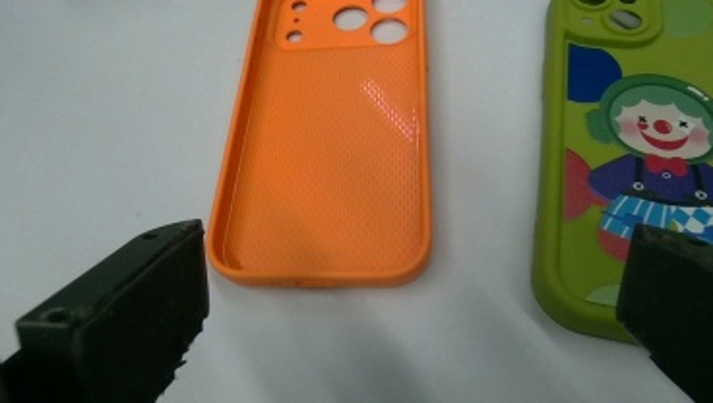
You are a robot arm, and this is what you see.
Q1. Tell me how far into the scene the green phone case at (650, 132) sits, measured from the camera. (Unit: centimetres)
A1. 14.1 cm

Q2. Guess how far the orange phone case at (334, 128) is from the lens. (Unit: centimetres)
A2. 17.0 cm

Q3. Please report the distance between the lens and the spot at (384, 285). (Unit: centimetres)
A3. 13.9 cm

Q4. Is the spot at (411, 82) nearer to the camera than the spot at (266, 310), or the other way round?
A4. The spot at (266, 310)

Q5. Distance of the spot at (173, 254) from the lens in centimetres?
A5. 7.3 cm

